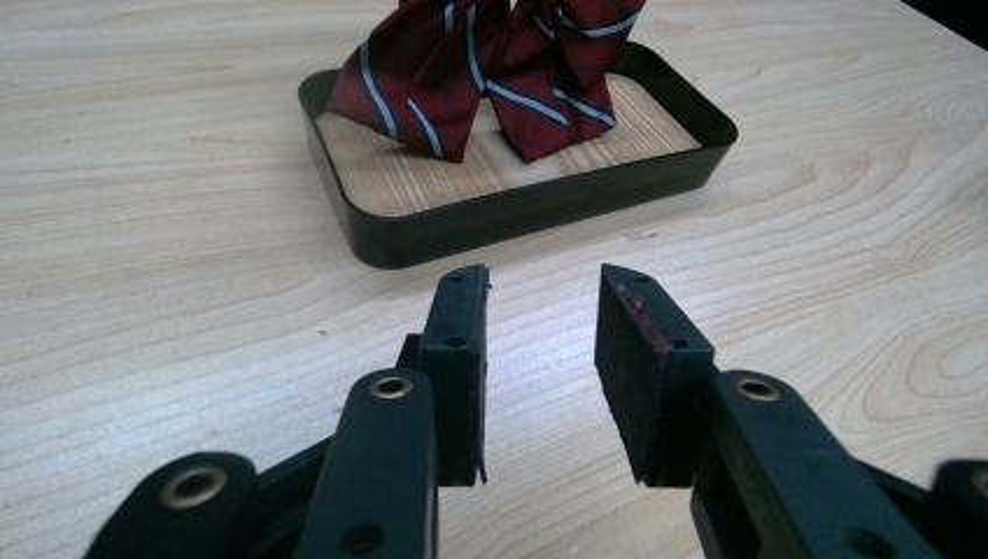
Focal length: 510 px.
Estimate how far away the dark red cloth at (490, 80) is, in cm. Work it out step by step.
Physical size ~ 12.5 cm
Edge pixels: (336, 80), (604, 80)
Apparent size = 604 - 336 = 268 px
Depth = focal length * physical size / apparent size = 510 * 12.5 / 268 = 23.8 cm
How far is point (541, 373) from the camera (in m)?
0.188
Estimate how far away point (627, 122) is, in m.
0.280
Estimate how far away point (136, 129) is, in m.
0.228
